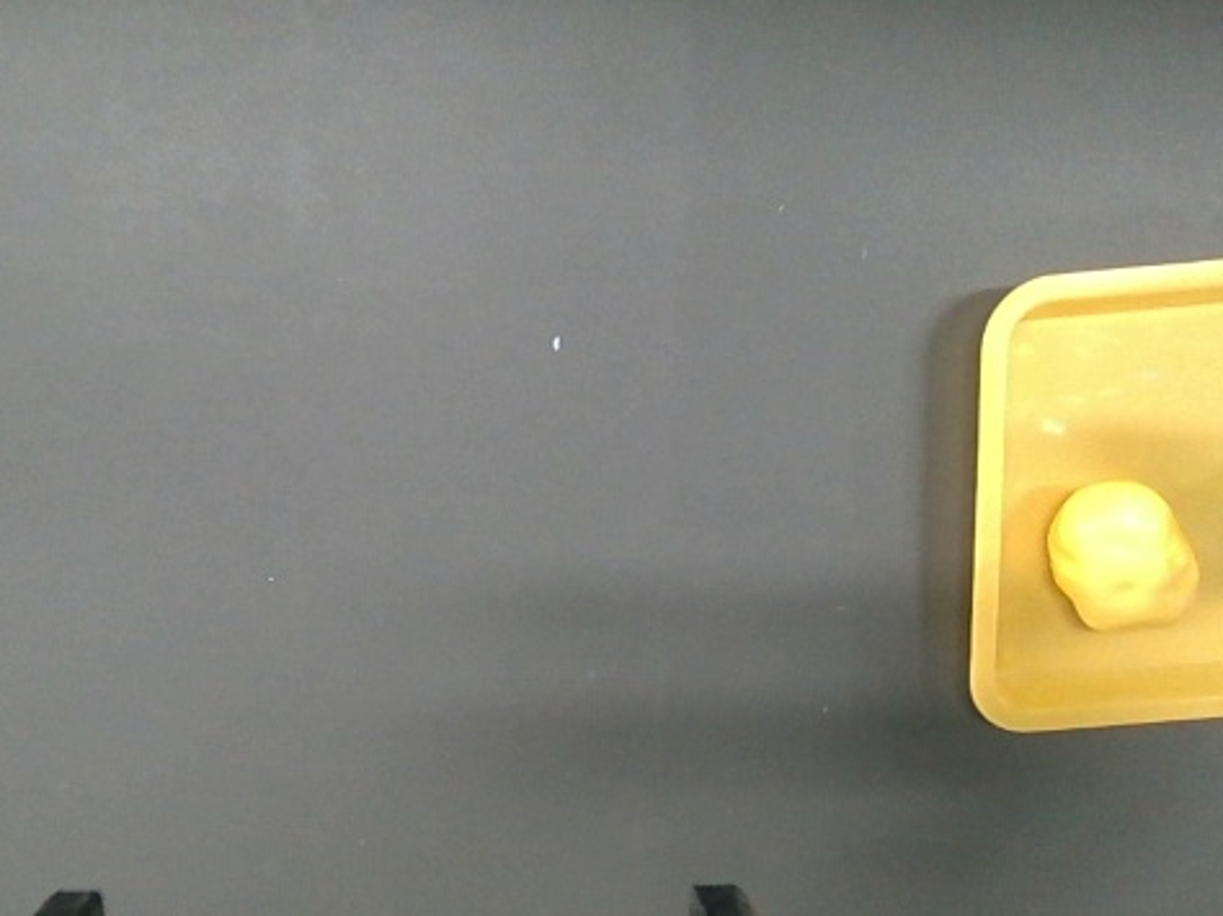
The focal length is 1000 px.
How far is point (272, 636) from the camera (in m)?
0.622
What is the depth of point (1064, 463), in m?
0.581
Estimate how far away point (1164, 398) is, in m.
0.571
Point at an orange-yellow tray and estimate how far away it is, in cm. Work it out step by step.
Position in the image: (1123, 372)
Edge pixels: (1126, 269), (1126, 723)
Size in the image = 723 − 269 = 454 px
Real size ≈ 26.6 cm
Depth = focal length × real size ÷ size in the image = 1000 × 26.6 ÷ 454 = 58.6 cm
